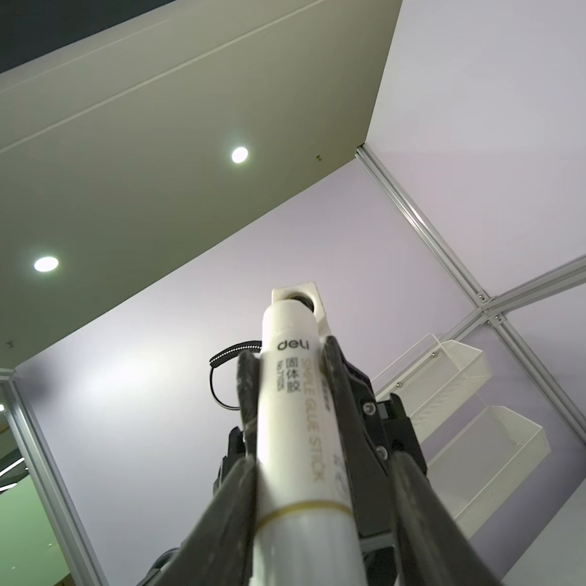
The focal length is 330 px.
(1) How far should the hand move laterally to line up with the white glue stick, in centimeters?
Solution: 0.3 to the left
